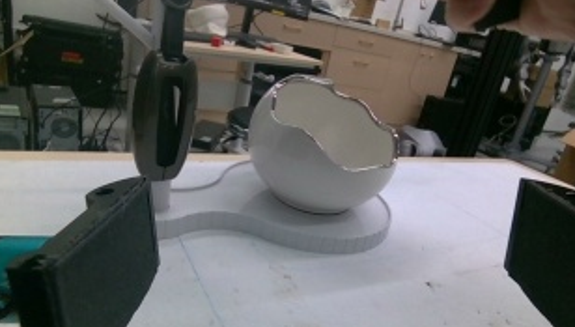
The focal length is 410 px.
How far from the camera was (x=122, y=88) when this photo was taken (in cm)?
263.6

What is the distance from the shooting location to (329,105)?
40.6 cm

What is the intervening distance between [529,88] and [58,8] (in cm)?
376.9

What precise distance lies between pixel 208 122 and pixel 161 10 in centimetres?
206.5

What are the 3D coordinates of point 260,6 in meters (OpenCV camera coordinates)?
(-0.127, -0.741, 1.939)

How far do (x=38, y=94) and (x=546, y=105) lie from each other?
3945 millimetres

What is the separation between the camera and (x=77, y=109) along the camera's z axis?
5.136 feet

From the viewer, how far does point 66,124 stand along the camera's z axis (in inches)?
61.34

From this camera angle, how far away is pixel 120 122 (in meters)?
2.484

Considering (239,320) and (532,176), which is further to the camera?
(532,176)

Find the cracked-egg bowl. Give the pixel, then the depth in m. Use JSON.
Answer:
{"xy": [320, 150], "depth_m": 0.311}

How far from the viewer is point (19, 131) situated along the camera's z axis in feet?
4.276

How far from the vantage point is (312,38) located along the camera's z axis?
3026 mm

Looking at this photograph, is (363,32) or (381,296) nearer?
(381,296)

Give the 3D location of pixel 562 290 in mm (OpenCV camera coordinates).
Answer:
(54, 25, 78)

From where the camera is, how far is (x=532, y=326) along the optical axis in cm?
29.1

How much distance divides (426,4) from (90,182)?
3.899m
